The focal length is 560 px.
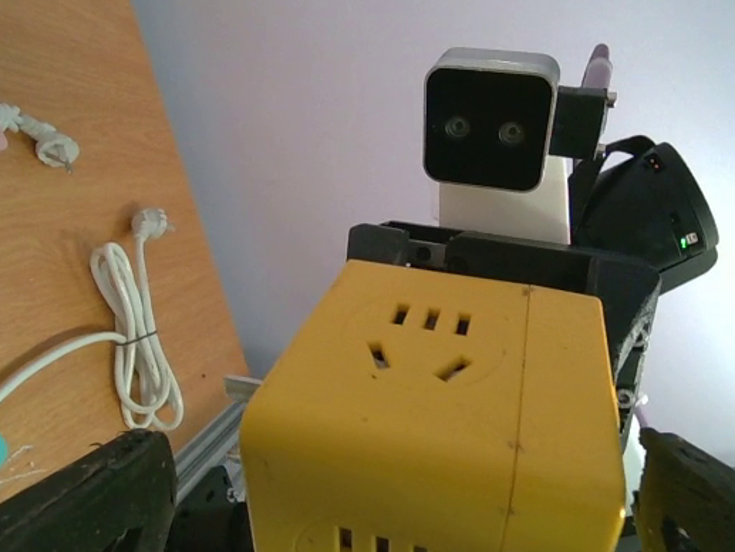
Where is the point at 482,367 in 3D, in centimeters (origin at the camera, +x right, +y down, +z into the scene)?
(2.0, 1.6, 9.5)

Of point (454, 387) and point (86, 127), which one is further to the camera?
point (86, 127)

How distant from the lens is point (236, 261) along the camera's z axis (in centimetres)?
80.0

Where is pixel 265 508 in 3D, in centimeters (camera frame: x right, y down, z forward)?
(-1.7, 3.8, 9.3)

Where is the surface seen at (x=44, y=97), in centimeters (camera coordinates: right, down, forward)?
(-29.7, -16.4, 52.1)

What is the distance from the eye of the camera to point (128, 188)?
2.000 ft

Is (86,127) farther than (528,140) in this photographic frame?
Yes

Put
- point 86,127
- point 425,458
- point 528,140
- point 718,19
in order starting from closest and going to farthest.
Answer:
point 425,458 → point 528,140 → point 86,127 → point 718,19

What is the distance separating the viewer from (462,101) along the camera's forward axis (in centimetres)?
17.8

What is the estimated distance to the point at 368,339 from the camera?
0.103 meters

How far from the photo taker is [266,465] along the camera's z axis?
8.8cm

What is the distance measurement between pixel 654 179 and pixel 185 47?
0.698 meters

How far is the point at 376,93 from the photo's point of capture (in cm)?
73.1

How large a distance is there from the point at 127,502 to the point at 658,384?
0.797m

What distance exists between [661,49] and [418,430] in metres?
0.747

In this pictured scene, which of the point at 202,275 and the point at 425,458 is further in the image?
the point at 202,275

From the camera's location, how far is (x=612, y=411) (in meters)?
0.086

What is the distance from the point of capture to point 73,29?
1.916 ft

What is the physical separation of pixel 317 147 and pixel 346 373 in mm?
691

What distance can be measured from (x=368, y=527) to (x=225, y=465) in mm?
608

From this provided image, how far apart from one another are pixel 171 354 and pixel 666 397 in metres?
0.639

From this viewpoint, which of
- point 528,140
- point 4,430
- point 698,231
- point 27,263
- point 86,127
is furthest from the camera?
point 86,127

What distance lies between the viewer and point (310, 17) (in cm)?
72.9
